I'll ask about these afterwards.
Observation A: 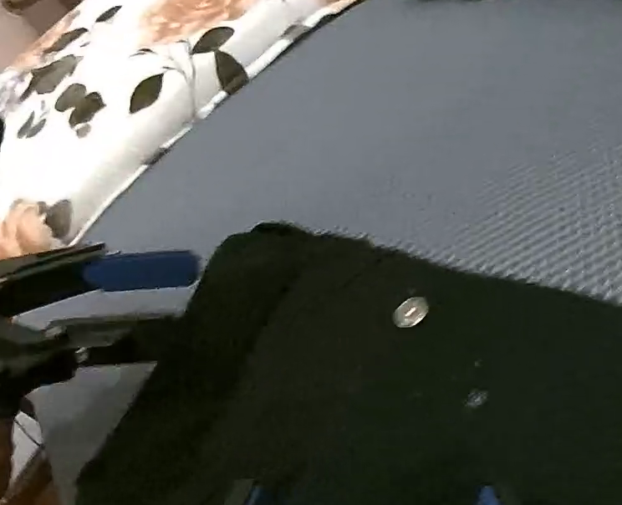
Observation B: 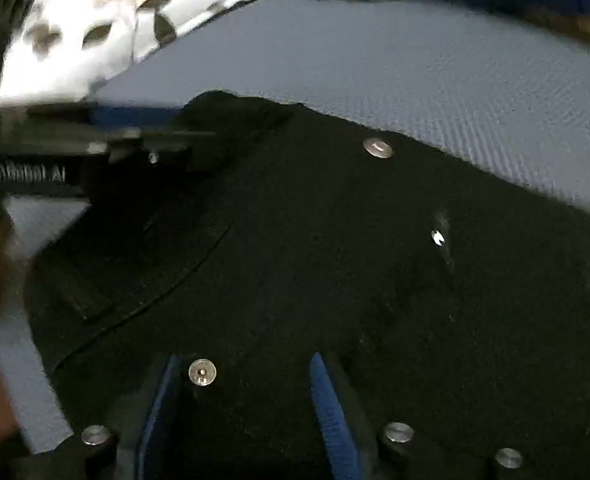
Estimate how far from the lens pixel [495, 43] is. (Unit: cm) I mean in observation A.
37.0 cm

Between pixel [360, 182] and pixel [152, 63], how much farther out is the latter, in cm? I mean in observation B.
30.7 cm

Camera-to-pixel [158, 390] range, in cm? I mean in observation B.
9.2 cm

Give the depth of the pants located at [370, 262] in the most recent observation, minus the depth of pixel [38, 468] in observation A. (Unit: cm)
-104.2 cm

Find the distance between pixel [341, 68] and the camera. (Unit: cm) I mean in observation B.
31.7 cm

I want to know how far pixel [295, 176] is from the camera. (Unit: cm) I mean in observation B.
17.2 cm

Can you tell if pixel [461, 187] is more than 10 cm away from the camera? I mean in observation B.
Yep

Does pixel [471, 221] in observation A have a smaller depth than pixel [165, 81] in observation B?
Yep

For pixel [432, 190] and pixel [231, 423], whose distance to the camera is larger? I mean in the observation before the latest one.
Pixel [432, 190]

